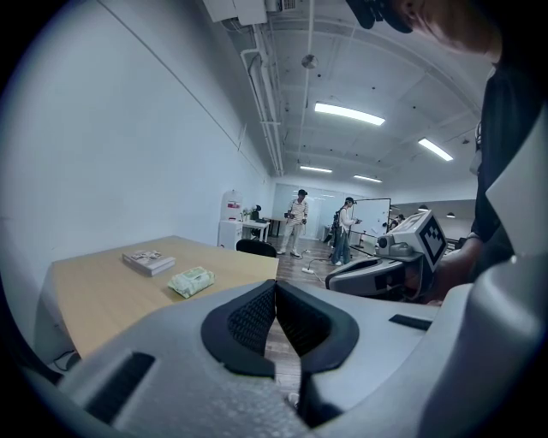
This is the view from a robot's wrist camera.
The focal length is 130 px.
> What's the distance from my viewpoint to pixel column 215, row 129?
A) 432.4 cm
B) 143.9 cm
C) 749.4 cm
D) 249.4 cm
B
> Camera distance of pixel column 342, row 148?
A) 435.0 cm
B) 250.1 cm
A
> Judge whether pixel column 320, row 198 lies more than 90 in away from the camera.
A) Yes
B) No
A
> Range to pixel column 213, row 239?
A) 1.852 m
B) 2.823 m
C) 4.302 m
A
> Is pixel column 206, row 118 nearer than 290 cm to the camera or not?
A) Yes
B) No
A
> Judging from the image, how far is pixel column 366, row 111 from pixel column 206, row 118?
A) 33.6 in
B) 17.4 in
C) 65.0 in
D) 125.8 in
D
